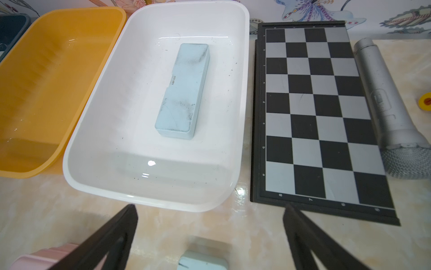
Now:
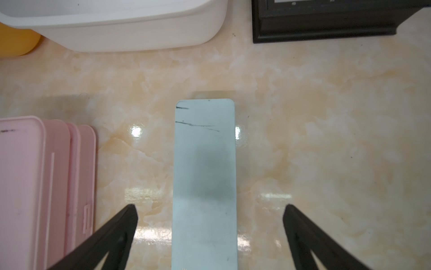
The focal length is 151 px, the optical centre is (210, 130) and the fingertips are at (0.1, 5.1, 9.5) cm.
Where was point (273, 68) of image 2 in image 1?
[265, 230]
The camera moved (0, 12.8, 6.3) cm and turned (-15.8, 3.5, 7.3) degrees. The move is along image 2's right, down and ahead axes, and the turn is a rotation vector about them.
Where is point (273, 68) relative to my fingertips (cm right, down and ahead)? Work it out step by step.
Same point in image 1: (265, 230)
Lens distortion: small, but non-square pixels can throw off triangulation
Depth by eye ≈ 18.4 cm
Right of the camera ≈ 7.6 cm
Down from the camera ≈ -7.0 cm
From the fingertips = (right, down, depth) - fingertips = (7.6, -7.0, 18.4) - (0.1, 5.1, 9.5) = (7.5, -12.1, 8.9) cm
Between the fingers? no
